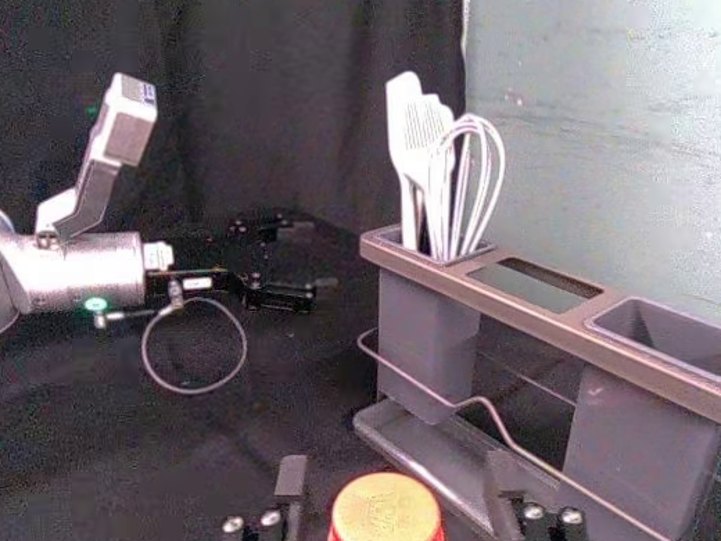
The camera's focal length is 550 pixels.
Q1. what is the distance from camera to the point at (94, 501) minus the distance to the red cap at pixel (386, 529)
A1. 232 millimetres

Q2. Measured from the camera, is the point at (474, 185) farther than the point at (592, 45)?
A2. Yes

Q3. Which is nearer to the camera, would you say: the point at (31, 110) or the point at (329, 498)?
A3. The point at (329, 498)

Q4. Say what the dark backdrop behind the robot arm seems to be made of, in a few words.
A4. Black fabric

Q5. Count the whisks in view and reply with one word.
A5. One

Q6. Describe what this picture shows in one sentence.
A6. A silver robot arm with a black gripper reaches in from the left near a grey utensil rack holding white kitchen tools, while an orange-topped object with a red edge sits between gripper fingers at the bottom.

